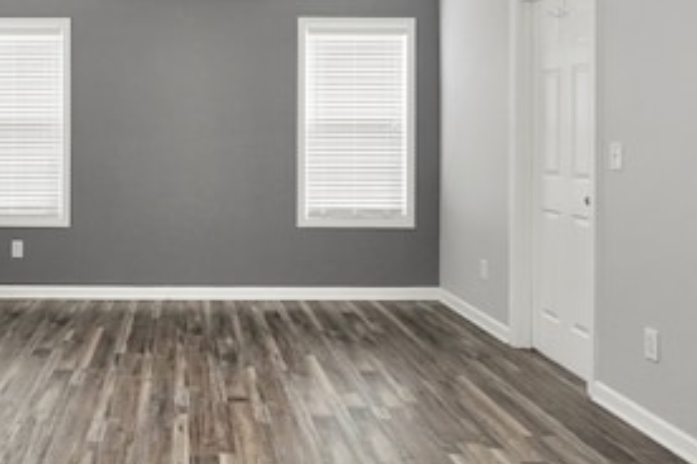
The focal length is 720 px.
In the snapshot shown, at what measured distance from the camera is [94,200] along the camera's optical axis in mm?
5334

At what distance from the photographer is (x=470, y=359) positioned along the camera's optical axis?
457cm

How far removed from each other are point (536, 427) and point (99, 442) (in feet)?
6.28

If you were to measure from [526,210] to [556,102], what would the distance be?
28.2 inches

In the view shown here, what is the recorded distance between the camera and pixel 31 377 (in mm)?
3645

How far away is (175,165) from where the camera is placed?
5.44m

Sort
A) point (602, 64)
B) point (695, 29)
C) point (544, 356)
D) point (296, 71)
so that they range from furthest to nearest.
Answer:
point (296, 71)
point (544, 356)
point (602, 64)
point (695, 29)

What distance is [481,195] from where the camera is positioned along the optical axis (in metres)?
5.25

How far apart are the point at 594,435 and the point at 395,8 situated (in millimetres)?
3417

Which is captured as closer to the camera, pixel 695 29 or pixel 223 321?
pixel 695 29

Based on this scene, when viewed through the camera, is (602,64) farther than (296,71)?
No

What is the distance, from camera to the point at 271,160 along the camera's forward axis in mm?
5606

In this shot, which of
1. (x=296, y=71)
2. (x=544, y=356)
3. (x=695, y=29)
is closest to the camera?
(x=695, y=29)

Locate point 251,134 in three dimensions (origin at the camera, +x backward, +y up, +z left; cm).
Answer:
(-554, 76, 77)

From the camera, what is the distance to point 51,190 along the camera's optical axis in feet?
17.3

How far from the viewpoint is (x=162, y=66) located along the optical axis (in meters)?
5.30

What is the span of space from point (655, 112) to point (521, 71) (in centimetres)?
130

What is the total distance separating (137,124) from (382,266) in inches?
87.4

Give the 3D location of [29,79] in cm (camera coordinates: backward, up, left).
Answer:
(-510, 117, 247)

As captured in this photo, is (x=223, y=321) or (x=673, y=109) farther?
(x=223, y=321)

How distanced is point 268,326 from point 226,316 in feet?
1.24

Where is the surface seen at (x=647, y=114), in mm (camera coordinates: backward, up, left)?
(-3512, 544, -1260)

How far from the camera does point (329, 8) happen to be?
5.55 m
